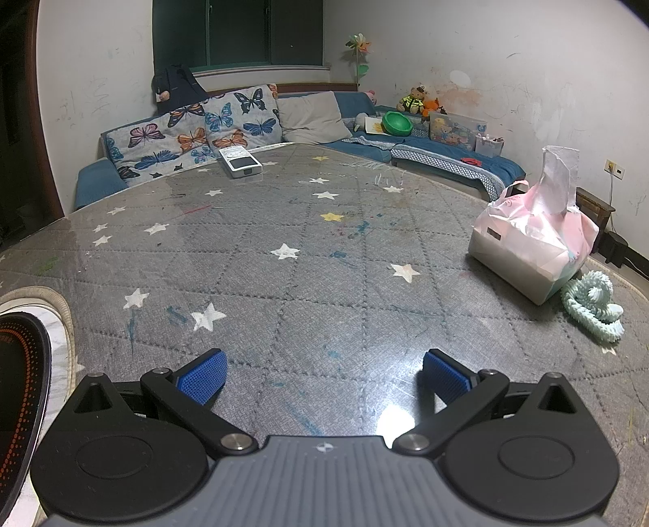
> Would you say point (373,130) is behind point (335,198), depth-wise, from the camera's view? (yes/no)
Yes.
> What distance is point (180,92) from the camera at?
The camera sees point (180,92) at a depth of 1408 mm.
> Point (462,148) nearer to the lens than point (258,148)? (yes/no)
No.
